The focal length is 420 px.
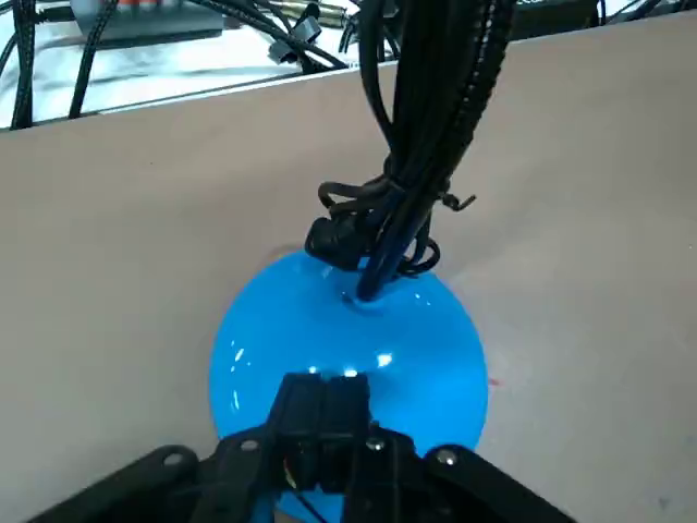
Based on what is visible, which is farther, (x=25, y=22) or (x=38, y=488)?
(x=25, y=22)

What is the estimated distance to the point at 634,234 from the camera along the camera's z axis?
11.30 inches

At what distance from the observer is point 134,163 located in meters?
0.25

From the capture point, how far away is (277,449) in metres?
0.11

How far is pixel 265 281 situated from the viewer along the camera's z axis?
219 millimetres

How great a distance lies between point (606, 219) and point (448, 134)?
0.23 metres

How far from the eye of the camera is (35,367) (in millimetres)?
195

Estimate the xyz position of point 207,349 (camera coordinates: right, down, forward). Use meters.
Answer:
(-0.072, 0.042, 0.211)

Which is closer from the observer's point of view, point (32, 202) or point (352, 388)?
point (352, 388)

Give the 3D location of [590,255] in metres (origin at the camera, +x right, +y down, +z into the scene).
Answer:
(0.156, -0.007, 0.274)

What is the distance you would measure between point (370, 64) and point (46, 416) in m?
0.20

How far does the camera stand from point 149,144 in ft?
0.83

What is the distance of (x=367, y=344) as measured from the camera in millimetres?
211

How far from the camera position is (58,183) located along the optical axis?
0.23 meters

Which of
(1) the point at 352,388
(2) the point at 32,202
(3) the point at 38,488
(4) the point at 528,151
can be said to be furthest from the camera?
(4) the point at 528,151

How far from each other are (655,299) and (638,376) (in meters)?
0.06

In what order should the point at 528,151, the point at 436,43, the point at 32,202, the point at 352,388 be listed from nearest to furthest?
the point at 436,43
the point at 352,388
the point at 32,202
the point at 528,151

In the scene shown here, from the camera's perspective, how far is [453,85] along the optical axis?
102 millimetres

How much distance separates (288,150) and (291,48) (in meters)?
0.10

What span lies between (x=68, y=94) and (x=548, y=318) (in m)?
0.33

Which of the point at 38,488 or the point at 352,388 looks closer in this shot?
the point at 352,388

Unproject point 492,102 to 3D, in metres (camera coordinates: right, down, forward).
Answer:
(0.107, -0.124, 0.318)

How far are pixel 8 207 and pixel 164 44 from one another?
6.18 inches
